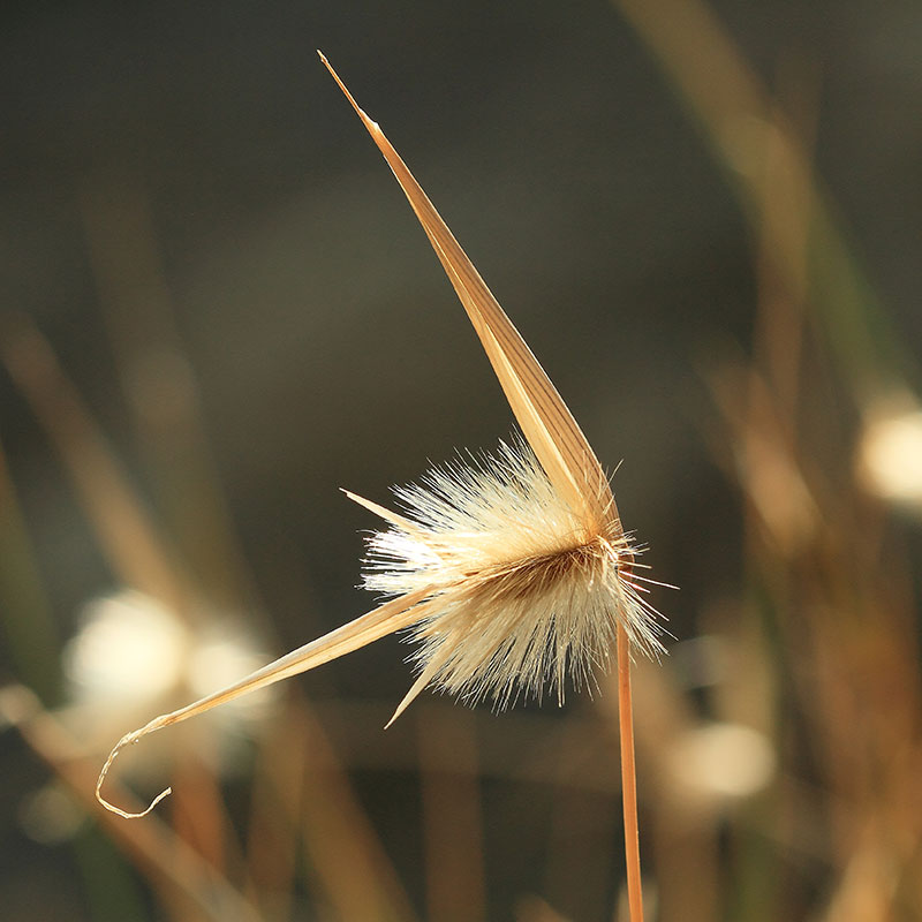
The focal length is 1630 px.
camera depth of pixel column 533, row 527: 5.5 inches
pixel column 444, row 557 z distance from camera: 5.5 inches
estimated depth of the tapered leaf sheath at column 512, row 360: 5.0 inches
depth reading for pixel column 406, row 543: 5.6 inches
